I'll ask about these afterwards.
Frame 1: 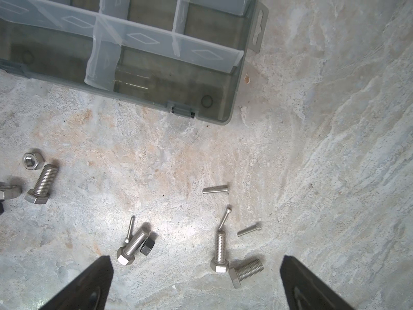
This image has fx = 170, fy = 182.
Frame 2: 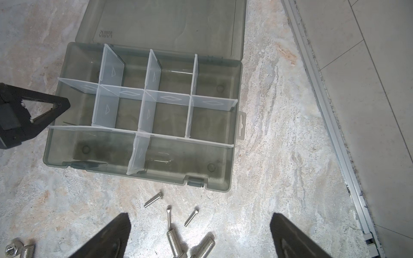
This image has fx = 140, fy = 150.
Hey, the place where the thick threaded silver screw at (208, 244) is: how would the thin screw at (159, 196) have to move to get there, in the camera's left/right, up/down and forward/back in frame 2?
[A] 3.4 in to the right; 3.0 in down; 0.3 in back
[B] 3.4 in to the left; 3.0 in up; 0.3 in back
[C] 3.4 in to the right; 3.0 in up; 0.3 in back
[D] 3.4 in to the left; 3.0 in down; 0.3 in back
[A]
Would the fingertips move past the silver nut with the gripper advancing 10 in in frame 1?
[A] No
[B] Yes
[B]
